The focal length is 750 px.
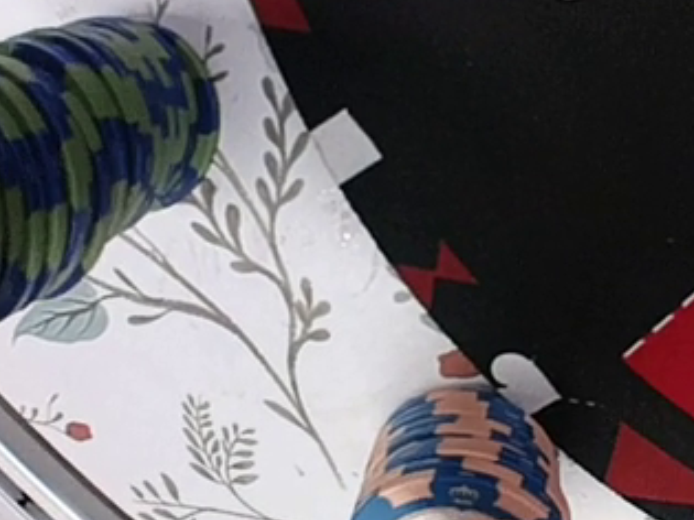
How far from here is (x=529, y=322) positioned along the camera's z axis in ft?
0.460

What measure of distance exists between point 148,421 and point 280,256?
0.193 ft

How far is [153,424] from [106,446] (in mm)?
18

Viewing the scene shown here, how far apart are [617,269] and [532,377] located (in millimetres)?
28

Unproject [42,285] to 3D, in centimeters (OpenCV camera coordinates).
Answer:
(-4.5, 0.4, 10.6)

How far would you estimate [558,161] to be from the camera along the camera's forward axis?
0.129 meters

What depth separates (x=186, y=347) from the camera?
0.549 ft

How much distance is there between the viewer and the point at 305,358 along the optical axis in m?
0.159

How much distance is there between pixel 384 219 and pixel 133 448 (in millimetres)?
92

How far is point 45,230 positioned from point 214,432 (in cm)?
8.5

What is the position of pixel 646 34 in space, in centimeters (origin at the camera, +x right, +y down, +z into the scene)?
(5.1, -3.9, 11.8)

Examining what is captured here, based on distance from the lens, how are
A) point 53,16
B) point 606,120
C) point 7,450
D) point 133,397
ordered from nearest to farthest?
point 606,120 < point 53,16 < point 133,397 < point 7,450

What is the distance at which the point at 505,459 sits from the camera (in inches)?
4.82

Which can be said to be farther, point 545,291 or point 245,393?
point 245,393

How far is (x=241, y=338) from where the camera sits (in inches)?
6.39

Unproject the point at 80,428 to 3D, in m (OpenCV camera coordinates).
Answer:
(-0.070, 0.044, 0.186)

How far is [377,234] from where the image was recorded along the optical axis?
0.143 metres

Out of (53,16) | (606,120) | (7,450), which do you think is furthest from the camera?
(7,450)

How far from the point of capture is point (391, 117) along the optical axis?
13.5 cm

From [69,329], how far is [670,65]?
0.146 m

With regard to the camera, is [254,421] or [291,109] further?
[254,421]

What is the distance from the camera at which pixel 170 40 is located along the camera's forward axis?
142 millimetres

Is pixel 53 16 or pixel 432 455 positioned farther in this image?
pixel 53 16
